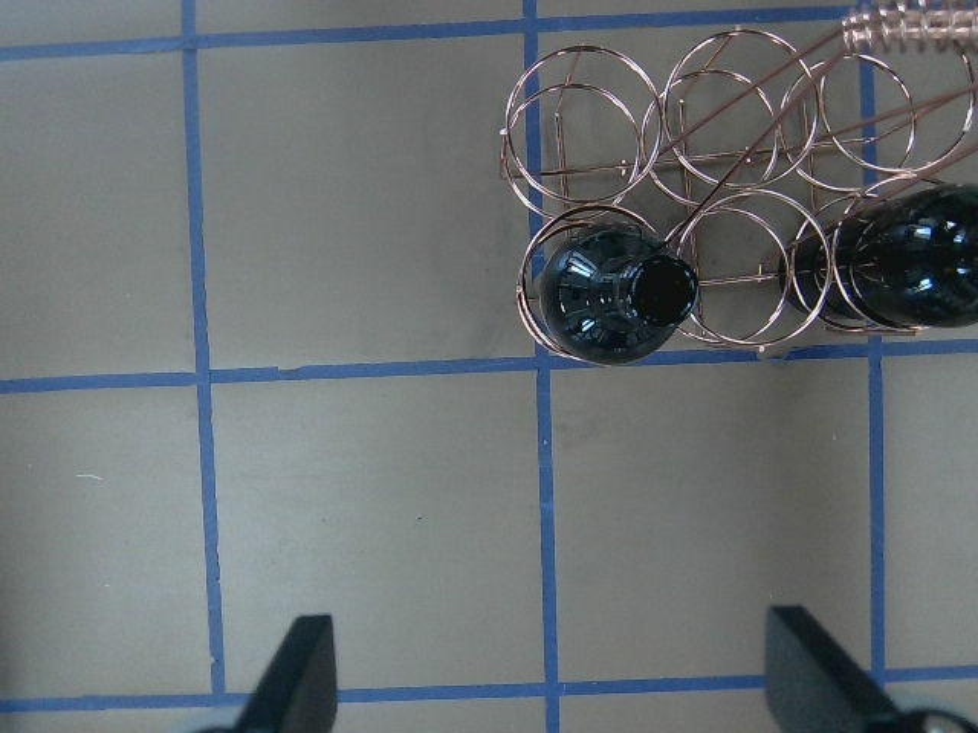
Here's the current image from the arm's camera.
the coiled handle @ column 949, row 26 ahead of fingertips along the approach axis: 3.6 centimetres.
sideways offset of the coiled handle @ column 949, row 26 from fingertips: 10.8 centimetres to the right.
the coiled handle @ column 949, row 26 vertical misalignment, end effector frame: 14.5 centimetres up.
